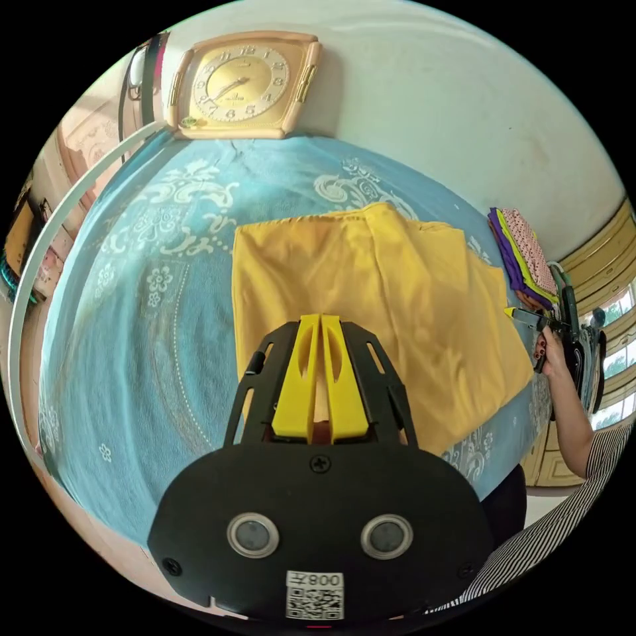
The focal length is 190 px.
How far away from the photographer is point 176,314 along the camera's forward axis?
0.177 metres

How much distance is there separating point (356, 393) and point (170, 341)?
8.13 inches

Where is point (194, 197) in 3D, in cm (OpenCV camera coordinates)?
(-22.5, -22.0, 23.5)

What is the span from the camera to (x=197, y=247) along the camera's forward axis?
210 mm

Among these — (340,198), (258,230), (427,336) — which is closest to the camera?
(258,230)

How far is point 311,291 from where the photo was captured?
8.60 inches

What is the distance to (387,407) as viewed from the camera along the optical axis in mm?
67

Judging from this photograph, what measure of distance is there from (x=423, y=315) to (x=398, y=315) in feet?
0.190

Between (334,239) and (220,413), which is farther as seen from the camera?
(334,239)

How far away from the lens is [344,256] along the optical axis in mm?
248

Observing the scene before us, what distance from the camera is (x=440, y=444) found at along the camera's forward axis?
0.659 ft

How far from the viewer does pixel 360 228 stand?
0.893ft

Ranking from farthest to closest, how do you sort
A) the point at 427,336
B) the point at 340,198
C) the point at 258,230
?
the point at 340,198 > the point at 427,336 > the point at 258,230

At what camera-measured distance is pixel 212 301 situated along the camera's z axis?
0.194 meters

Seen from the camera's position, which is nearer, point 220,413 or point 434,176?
point 220,413

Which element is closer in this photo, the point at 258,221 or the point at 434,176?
the point at 258,221

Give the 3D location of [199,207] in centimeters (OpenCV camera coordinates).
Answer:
(-20.2, -18.9, 23.1)

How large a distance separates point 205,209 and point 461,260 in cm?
52.4

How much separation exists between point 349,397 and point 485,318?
0.437 m

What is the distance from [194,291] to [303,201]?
235mm

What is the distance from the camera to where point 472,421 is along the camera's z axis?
231 mm

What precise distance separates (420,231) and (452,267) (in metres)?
0.103

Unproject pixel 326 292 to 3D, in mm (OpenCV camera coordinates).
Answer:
(5, -36, 223)
